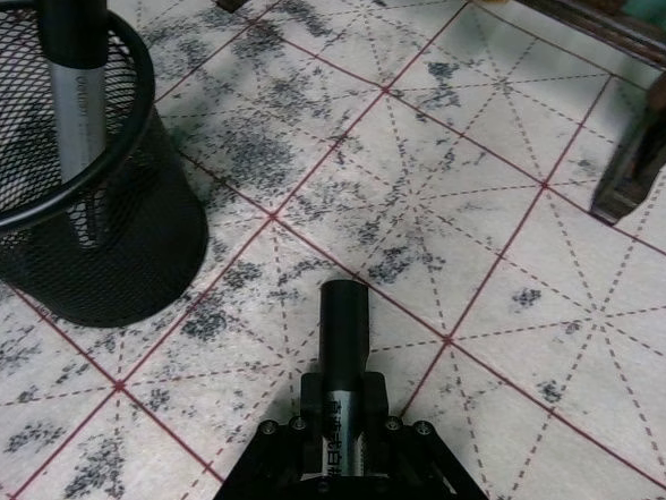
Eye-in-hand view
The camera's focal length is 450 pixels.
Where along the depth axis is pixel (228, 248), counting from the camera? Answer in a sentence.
That's 206 millimeters.
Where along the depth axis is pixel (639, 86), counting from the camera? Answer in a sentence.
That's 257 millimeters.
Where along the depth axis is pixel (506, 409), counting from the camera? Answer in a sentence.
That's 182 millimeters.
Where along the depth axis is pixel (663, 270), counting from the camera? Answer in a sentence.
That's 209 millimeters.
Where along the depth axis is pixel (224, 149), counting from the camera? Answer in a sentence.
That's 229 millimeters.
